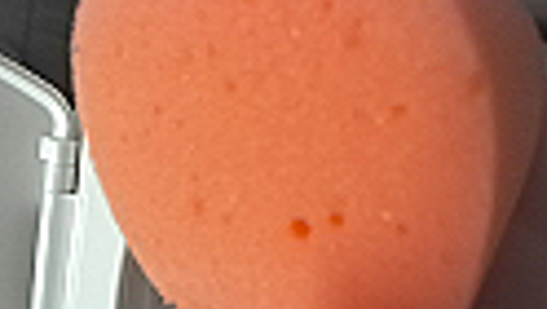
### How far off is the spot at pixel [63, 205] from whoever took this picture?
About 30.4 cm

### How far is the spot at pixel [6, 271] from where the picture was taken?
About 30.4 cm

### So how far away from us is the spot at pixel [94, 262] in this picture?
About 29.2 cm

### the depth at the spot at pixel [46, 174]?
About 30.8 cm

